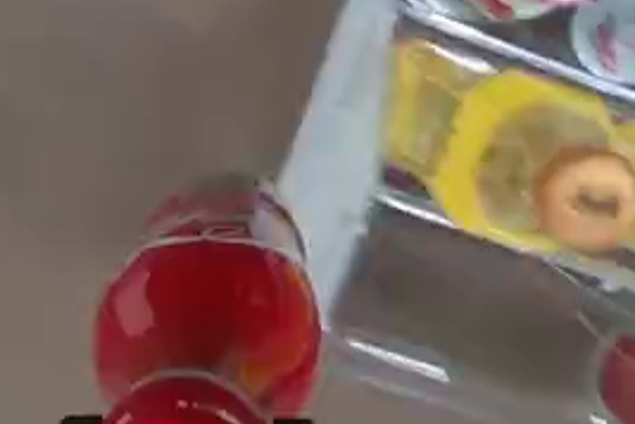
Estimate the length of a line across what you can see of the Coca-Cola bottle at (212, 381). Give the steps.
True span: about 4.2 cm
Opposite edges: (97, 380), (309, 383)
Span in the image = sqrt((309 - 97)^2 + (383 - 380)^2) = 212 px
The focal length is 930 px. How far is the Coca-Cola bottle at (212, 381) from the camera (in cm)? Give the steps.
Depth = focal length * true span / span in the image = 930 * 4.2 / 212 = 18.4 cm
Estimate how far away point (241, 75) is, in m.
0.577
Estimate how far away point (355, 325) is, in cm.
61.0
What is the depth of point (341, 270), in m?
0.383
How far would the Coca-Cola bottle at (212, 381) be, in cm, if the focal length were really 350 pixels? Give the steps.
Depth = focal length * true span / span in the image = 350 * 4.2 / 212 = 6.9 cm
